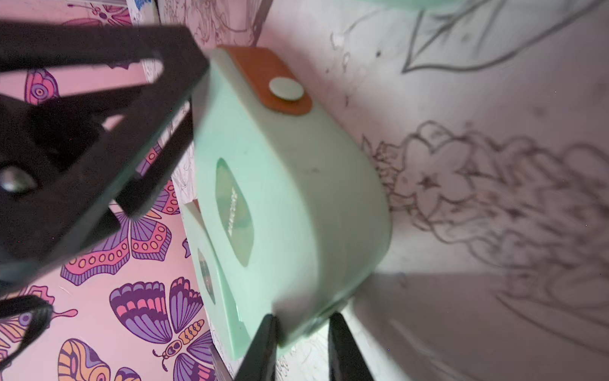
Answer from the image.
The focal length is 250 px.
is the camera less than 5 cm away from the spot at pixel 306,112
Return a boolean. False
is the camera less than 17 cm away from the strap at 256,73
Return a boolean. True
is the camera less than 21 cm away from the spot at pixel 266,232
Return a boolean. True
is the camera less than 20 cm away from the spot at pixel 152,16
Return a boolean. False
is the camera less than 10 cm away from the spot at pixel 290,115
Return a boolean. True
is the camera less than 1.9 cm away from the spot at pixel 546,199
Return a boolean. False
